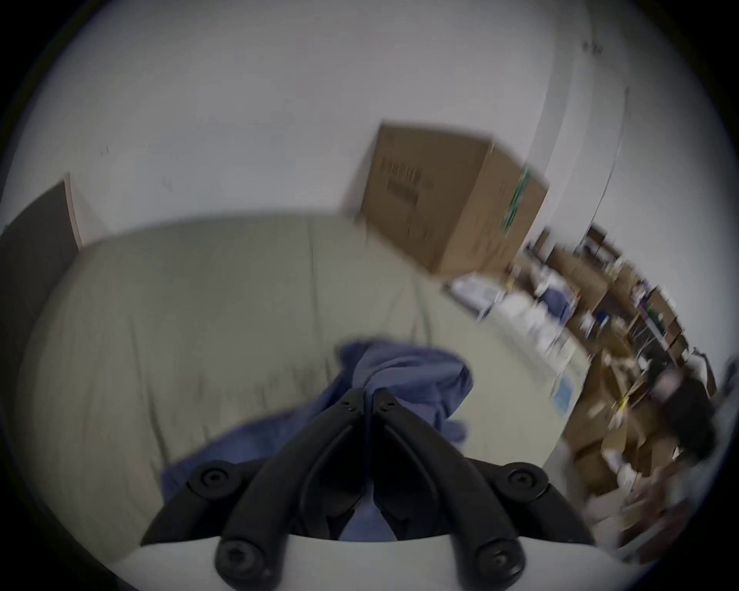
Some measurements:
Figure out whether the surface at column 482, row 178 or the surface at column 413, row 178 is nearer the camera.
[A] the surface at column 482, row 178
[B] the surface at column 413, row 178
[A] the surface at column 482, row 178
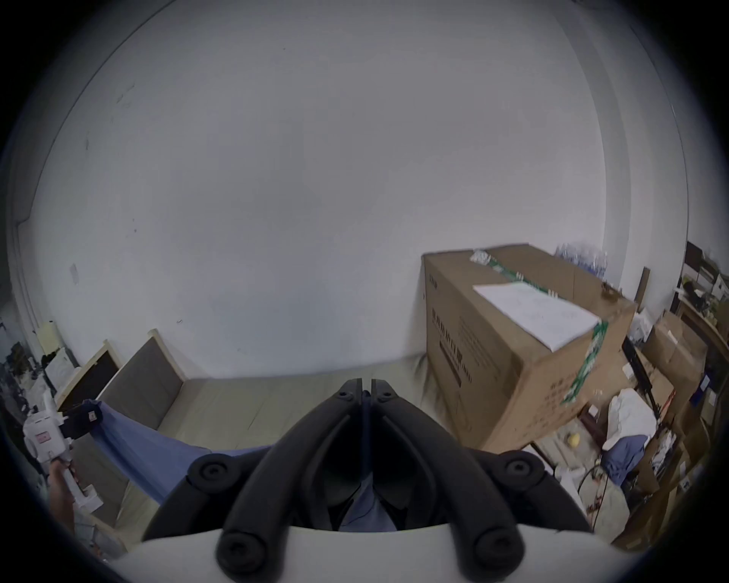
Figure out whether the surface at column 483, row 144 or the surface at column 245, row 328 is nearer the camera.
[A] the surface at column 245, row 328
[B] the surface at column 483, row 144
[B] the surface at column 483, row 144
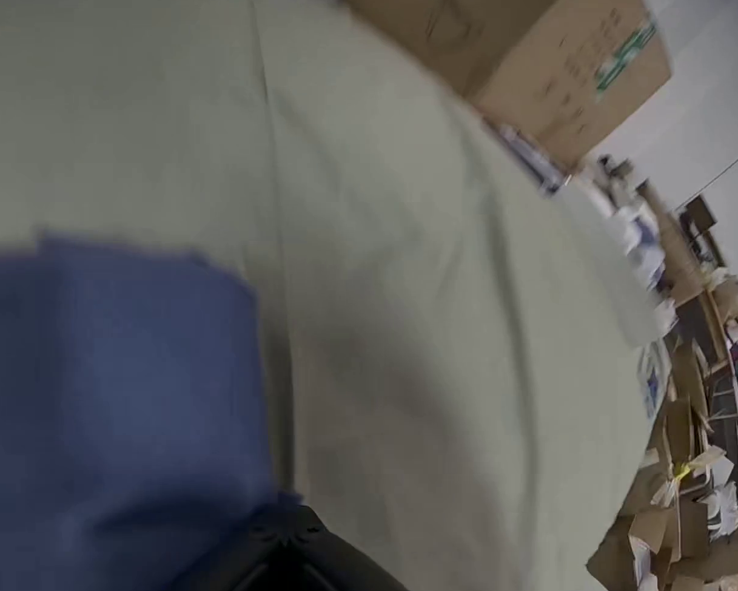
Figure out whether the surface at column 462, row 355 or the surface at column 105, row 190 is nearer the camera.
[A] the surface at column 462, row 355
[B] the surface at column 105, row 190
[B] the surface at column 105, row 190
